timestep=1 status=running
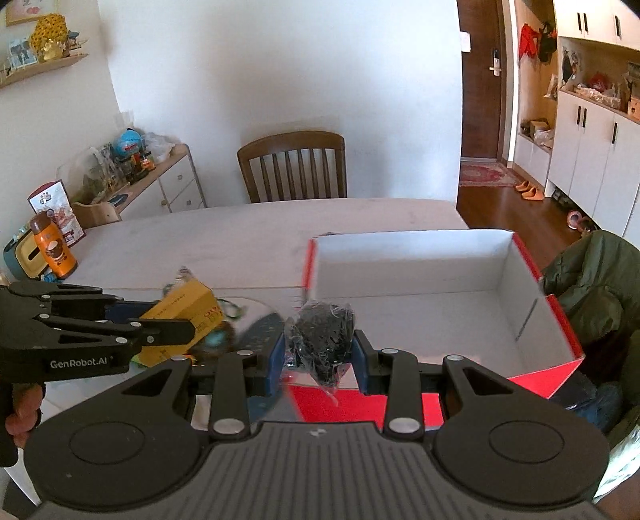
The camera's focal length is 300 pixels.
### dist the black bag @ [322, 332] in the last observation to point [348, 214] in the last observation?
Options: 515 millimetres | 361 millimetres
515 millimetres

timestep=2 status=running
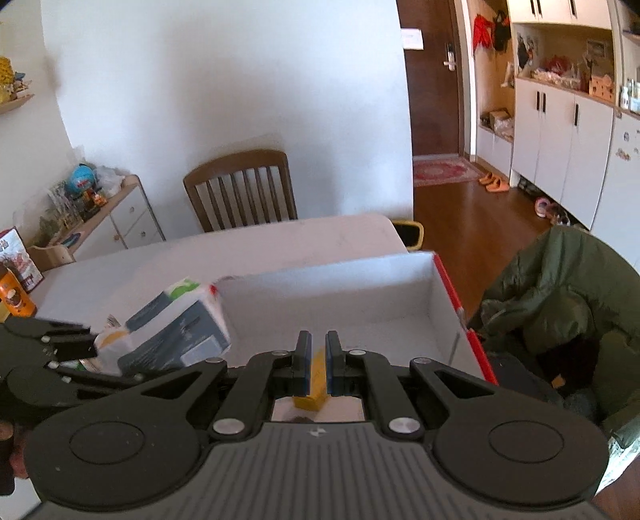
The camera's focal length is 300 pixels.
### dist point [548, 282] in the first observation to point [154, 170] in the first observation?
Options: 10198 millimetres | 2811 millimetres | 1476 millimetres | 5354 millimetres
1476 millimetres

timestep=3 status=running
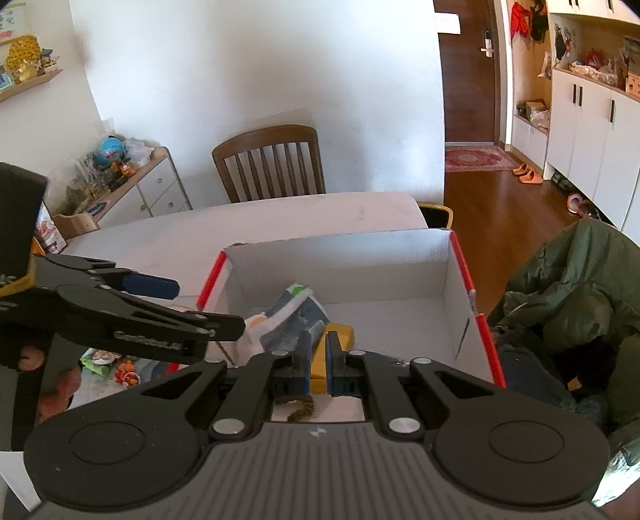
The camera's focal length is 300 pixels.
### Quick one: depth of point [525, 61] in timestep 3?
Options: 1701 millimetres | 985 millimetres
1701 millimetres

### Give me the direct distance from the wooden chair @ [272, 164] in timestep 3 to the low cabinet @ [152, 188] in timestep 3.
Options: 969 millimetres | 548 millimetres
548 millimetres

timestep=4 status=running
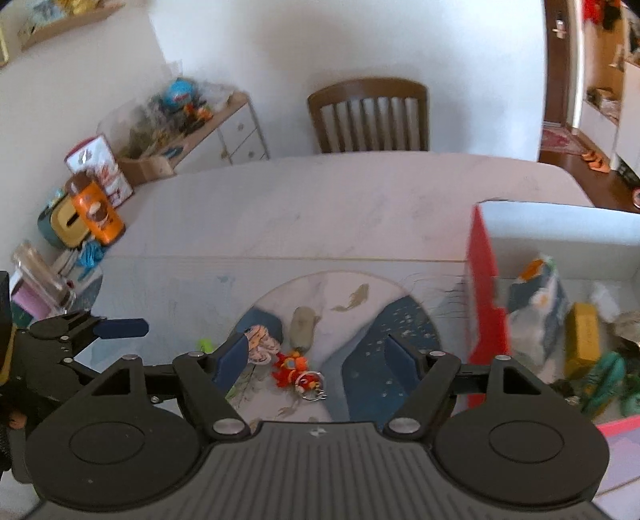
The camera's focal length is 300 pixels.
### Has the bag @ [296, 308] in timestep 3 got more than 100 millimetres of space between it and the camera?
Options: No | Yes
Yes

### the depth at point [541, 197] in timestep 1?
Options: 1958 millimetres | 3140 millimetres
1958 millimetres

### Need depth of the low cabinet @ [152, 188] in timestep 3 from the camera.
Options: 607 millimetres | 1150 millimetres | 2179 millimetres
1150 millimetres

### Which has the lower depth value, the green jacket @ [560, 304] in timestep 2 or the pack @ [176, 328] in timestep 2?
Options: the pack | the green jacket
the pack

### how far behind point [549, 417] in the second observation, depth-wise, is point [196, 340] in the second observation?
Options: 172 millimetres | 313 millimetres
172 millimetres

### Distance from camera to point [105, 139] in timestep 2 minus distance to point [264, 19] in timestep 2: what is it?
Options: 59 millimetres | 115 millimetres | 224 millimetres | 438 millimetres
224 millimetres

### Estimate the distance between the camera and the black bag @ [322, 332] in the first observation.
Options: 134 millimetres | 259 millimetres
134 millimetres

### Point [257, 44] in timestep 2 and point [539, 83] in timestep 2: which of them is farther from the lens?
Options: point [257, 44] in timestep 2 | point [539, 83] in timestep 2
point [539, 83] in timestep 2

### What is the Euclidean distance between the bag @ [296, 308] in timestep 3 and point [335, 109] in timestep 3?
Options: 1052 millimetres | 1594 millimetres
1052 millimetres

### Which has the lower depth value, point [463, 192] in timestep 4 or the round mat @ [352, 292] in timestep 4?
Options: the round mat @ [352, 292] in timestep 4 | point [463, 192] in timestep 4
the round mat @ [352, 292] in timestep 4

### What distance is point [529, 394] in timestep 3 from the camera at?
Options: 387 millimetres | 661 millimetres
387 millimetres

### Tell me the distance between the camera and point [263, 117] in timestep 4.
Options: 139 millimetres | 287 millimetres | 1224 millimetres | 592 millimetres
1224 millimetres

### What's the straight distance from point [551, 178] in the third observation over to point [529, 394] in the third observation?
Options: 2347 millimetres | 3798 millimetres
2347 millimetres

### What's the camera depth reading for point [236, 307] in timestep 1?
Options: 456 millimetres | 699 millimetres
456 millimetres

